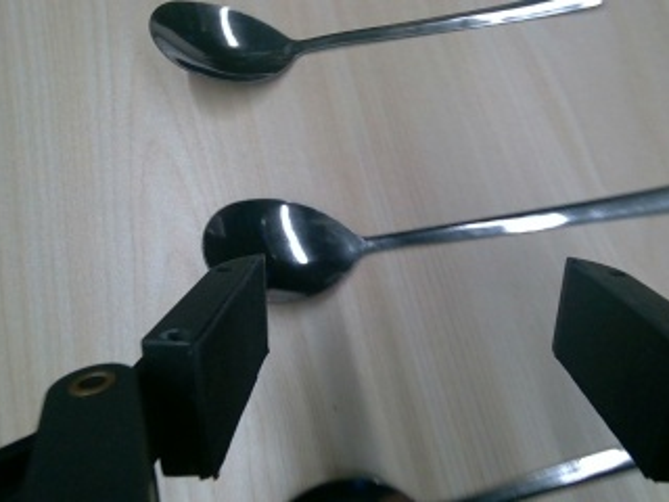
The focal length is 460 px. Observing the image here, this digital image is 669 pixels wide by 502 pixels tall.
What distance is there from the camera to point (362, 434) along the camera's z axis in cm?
14.7

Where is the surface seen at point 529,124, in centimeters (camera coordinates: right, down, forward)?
(7.8, -5.0, 17.4)

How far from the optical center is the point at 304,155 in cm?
17.2

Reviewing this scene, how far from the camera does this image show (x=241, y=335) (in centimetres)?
8.4

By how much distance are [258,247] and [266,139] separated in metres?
0.05

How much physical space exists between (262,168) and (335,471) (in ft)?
0.35

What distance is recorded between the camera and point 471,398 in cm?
14.9

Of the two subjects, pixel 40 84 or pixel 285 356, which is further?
pixel 40 84

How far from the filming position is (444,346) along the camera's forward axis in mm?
153

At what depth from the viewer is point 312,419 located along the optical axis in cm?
14.8

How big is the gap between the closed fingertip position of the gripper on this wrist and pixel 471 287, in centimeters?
5.7

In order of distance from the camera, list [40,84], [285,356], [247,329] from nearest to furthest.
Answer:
[247,329] → [285,356] → [40,84]

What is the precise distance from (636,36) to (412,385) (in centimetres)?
17.5

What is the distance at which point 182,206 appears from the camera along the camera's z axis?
0.17m

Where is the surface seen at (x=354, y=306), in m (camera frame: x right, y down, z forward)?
(0.007, 0.019, 0.157)

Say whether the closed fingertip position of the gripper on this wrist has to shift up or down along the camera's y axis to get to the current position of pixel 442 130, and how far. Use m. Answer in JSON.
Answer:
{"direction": "up", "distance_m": 0.053}

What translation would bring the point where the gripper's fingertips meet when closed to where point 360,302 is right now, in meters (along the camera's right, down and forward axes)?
(-0.008, 0.011, 0.046)

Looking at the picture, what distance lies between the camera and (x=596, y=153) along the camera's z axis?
0.561 ft

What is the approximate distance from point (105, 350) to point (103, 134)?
7.9 centimetres

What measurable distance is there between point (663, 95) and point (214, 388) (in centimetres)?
20.5

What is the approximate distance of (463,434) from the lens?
0.15 meters

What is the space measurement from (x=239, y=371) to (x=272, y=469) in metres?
0.08

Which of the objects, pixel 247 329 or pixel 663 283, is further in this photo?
pixel 663 283

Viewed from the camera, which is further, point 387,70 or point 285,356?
point 387,70

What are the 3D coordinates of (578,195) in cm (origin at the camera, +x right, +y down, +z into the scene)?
(9.3, -2.1, 16.7)

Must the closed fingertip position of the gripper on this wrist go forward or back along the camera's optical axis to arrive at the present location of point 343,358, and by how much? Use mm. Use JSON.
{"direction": "forward", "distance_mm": 42}

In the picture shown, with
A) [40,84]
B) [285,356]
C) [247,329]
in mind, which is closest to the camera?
[247,329]
